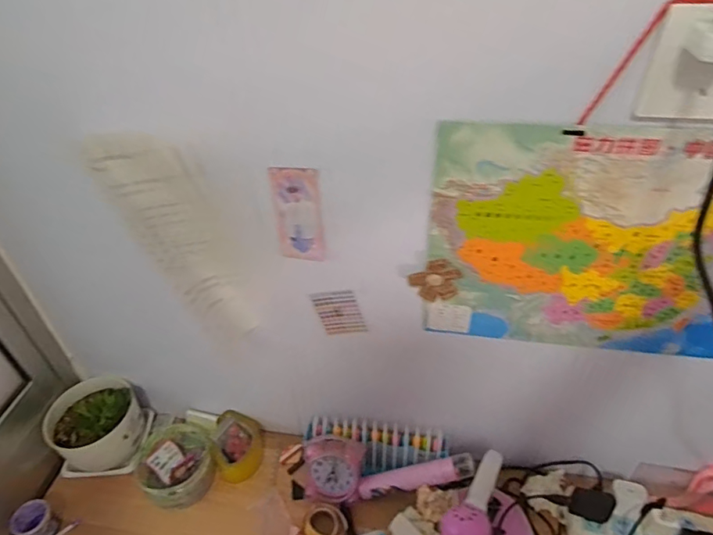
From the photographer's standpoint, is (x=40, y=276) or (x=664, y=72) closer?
(x=664, y=72)

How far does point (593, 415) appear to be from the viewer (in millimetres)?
743

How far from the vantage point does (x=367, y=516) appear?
2.508 feet

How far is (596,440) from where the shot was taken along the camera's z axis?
2.465 feet

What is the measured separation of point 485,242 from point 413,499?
17.56 inches

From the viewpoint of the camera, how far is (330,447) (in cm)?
78.6

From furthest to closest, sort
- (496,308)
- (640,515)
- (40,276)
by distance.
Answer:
(40,276), (640,515), (496,308)

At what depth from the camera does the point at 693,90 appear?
1.297 feet

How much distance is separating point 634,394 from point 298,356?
50.6 cm

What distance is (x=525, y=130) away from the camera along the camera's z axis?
0.448 meters

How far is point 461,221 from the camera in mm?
514

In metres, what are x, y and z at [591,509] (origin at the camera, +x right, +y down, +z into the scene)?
(0.341, 0.352, 0.702)

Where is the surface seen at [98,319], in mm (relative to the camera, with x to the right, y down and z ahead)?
(-468, 93, 876)

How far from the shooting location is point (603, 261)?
1.682 ft

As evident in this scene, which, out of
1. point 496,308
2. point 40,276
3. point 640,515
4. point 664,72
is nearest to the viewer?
point 664,72

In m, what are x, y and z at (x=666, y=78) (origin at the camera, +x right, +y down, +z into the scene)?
(0.251, -0.153, 0.391)

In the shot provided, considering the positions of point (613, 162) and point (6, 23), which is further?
point (6, 23)

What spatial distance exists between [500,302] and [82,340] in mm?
724

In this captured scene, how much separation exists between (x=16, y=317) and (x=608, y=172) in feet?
2.801

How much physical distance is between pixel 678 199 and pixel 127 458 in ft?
2.902

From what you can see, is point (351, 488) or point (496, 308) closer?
point (496, 308)

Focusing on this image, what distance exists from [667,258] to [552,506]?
1.505 ft

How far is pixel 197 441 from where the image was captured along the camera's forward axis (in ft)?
2.809
